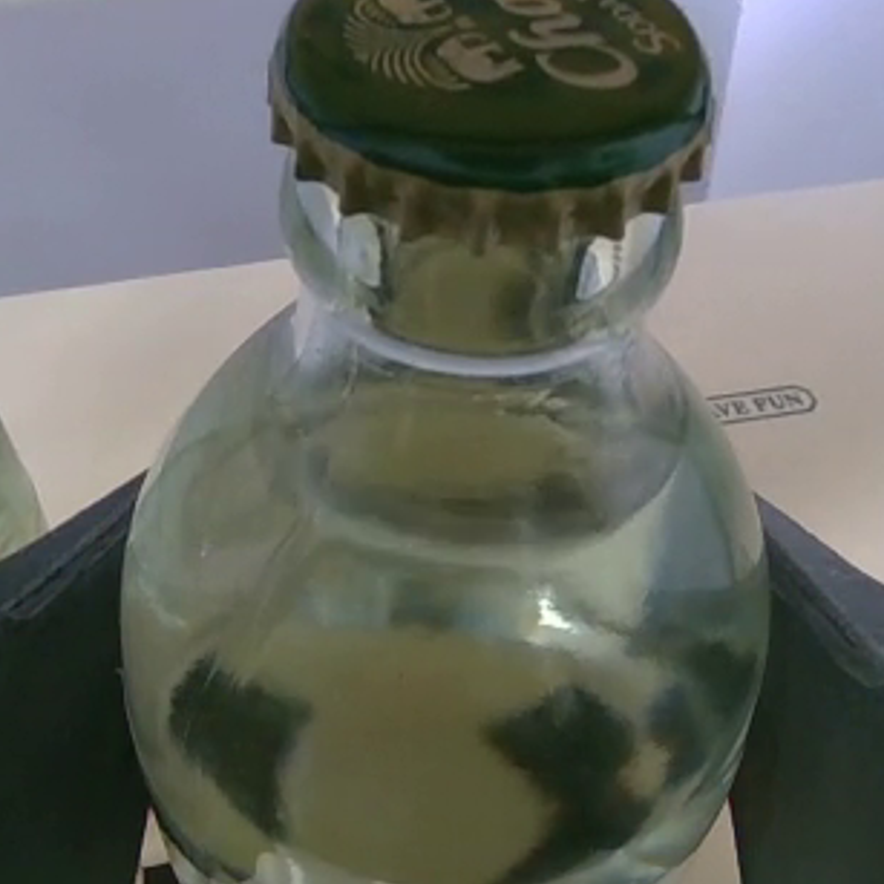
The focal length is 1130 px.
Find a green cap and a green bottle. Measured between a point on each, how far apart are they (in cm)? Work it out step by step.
Green cap: at (545, 73), depth: about 7.9 cm
Green bottle: at (442, 597), depth: about 9.1 cm
Gap across the image: about 4.0 cm
Depth gap = 9.1 - 7.9 = 1.2 cm
Distance = sqrt(gap across the image^2 + depth gap^2) = sqrt(4.0^2 + 1.2^2) = 4.2 cm
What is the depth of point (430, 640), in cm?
9.1
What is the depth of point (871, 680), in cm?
8.2
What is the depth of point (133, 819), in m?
0.118
